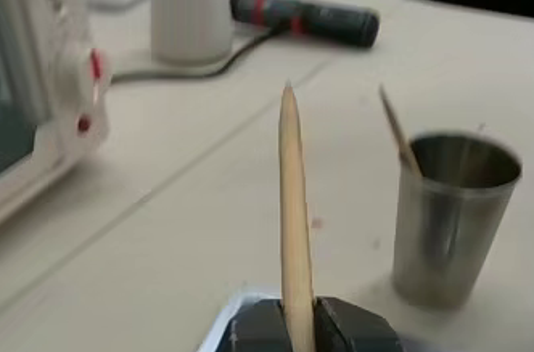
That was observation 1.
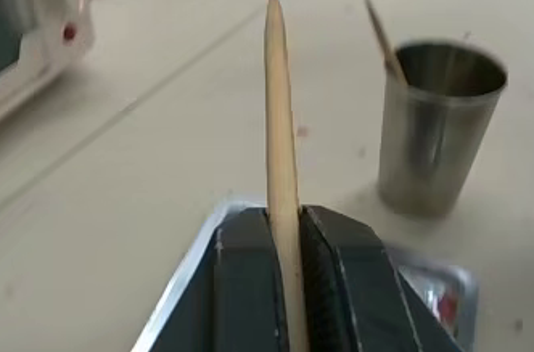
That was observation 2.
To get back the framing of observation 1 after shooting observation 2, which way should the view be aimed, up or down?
up
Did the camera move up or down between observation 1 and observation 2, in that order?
down
